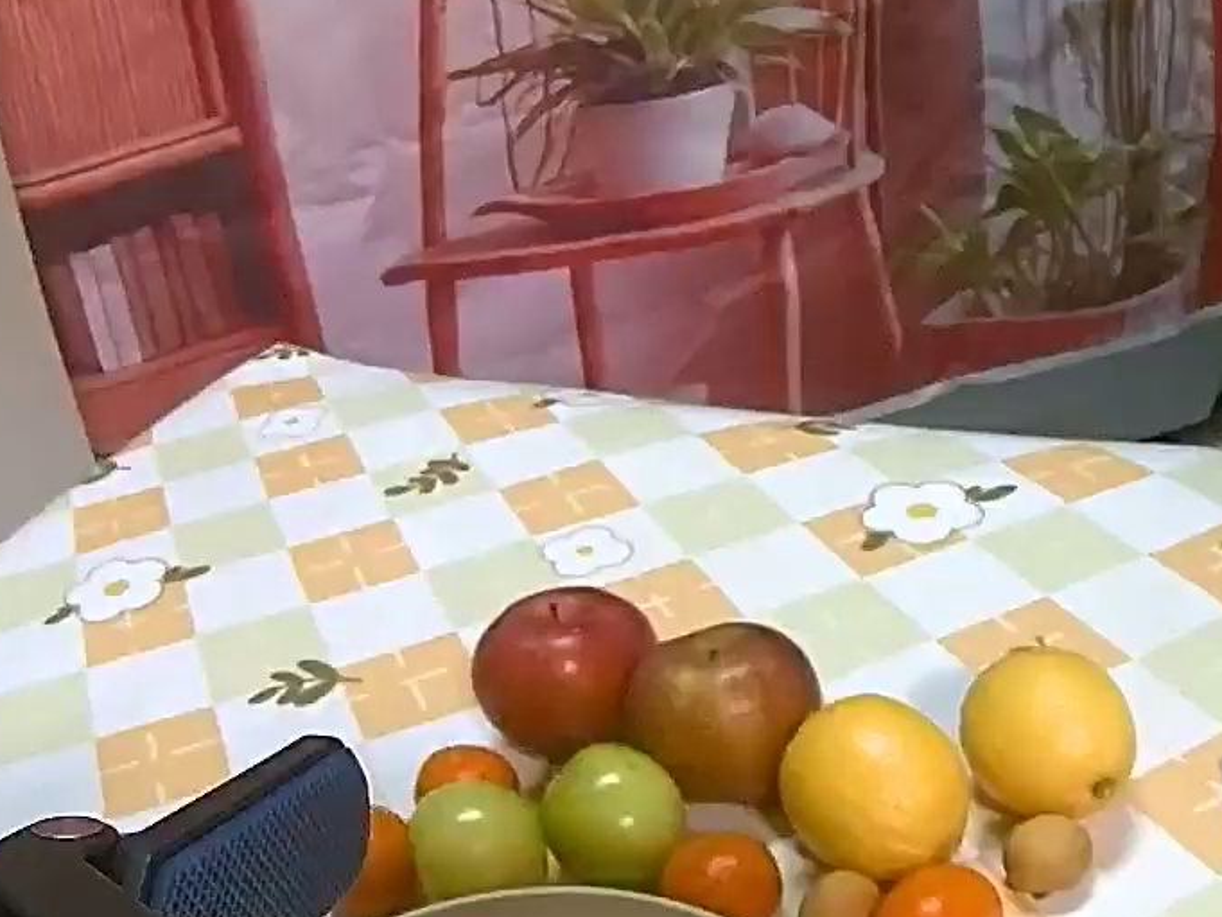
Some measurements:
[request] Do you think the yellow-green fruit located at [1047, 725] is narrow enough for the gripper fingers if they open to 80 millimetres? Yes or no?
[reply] yes
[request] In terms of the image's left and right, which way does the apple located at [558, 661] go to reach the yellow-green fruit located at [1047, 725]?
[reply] right
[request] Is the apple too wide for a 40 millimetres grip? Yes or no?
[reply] yes
